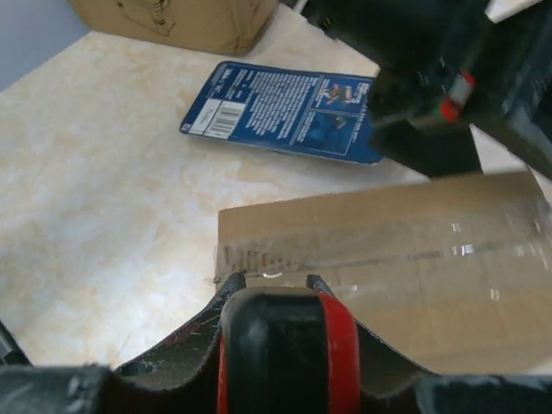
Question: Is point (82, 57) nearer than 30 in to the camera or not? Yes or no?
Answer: yes

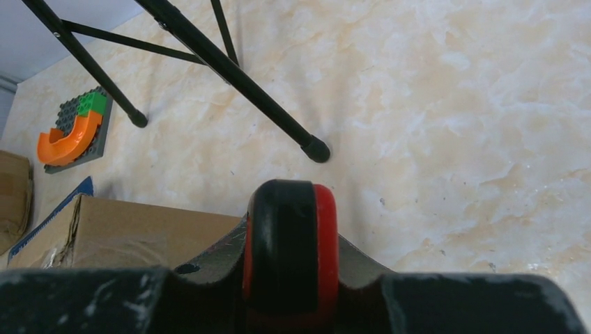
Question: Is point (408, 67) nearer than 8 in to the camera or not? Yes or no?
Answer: no

